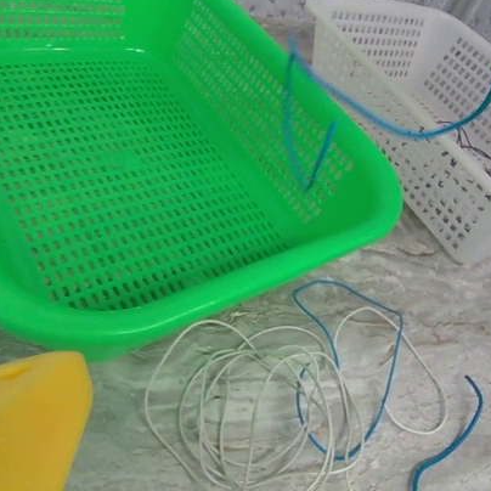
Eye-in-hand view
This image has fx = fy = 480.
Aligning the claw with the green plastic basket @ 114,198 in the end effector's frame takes 15.0 centimetres left and 7.8 centimetres down.
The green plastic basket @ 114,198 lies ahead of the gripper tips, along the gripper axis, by 24.5 centimetres.
